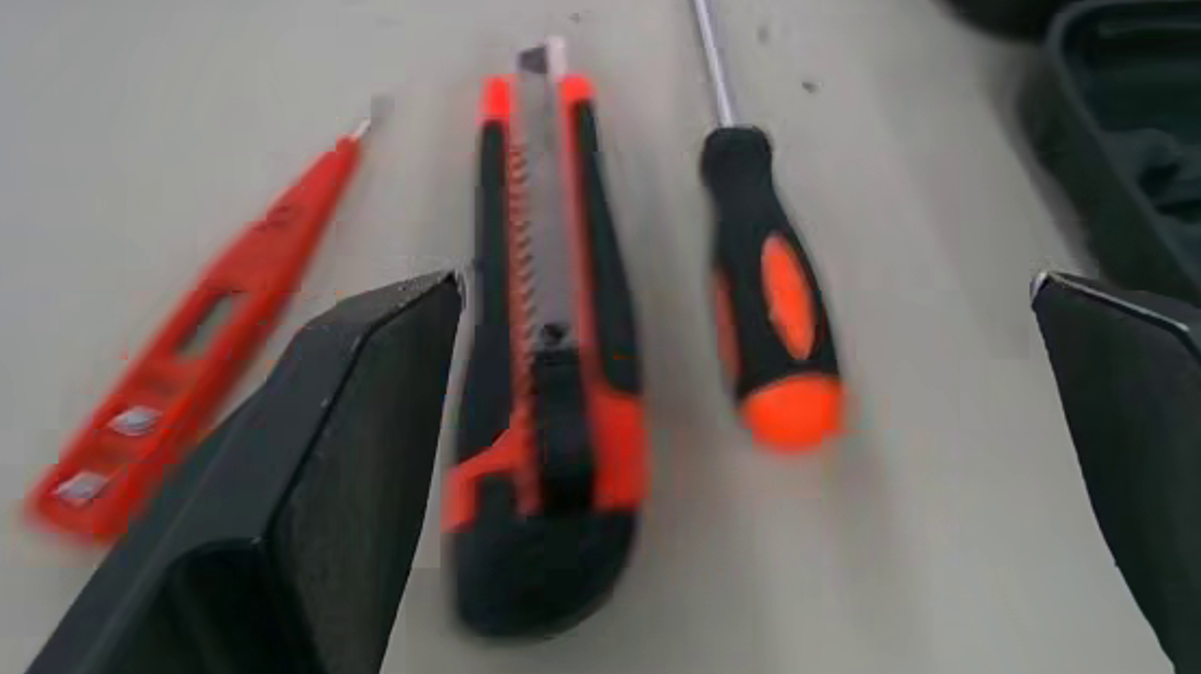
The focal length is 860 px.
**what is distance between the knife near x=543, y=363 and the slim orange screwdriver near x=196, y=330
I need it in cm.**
7.8 cm

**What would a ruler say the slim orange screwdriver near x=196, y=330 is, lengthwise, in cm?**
10.7 cm

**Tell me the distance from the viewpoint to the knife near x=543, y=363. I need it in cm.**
18.0 cm

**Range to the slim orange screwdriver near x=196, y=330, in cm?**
18.7 cm

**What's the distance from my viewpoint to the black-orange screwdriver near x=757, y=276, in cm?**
20.3 cm

